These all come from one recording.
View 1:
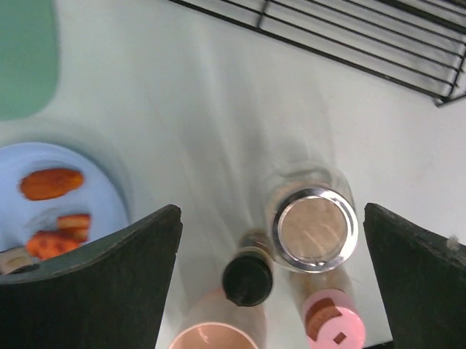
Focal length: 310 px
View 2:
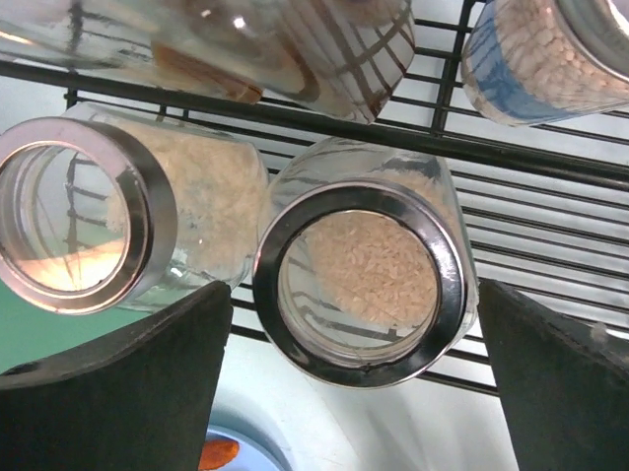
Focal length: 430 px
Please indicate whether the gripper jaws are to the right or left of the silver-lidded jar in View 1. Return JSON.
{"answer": "left"}

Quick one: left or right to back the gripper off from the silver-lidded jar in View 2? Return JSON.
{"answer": "right"}

